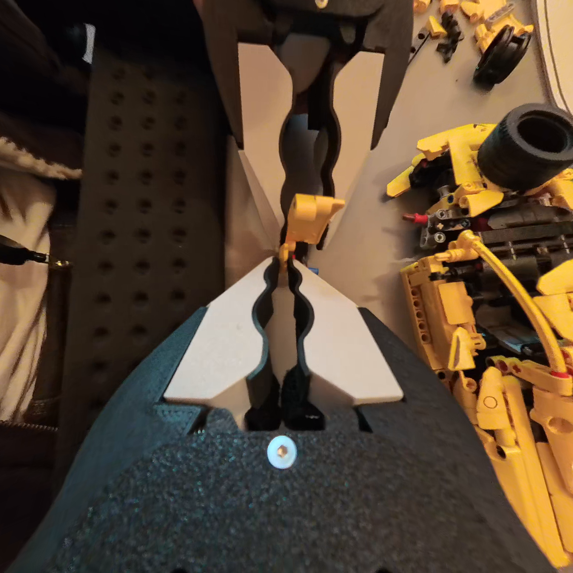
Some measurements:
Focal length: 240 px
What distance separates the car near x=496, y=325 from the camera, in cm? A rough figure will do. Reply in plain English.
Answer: In this image, the depth of the car near x=496, y=325 is roughly 15 cm.
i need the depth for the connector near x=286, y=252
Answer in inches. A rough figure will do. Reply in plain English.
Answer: The z-distance from the camera to the connector near x=286, y=252 is 6 in.
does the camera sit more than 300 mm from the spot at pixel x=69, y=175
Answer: No.
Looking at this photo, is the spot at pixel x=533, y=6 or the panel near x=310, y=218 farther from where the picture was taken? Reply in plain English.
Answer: Given the spot at pixel x=533, y=6 and the panel near x=310, y=218, the farther one from the lens is the spot at pixel x=533, y=6.
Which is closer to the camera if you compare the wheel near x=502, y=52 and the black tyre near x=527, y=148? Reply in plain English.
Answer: Between the wheel near x=502, y=52 and the black tyre near x=527, y=148, the one closer to the camera is the black tyre.
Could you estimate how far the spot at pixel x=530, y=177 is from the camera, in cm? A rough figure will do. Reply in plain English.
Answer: The spot at pixel x=530, y=177 is at a depth of 13 cm.
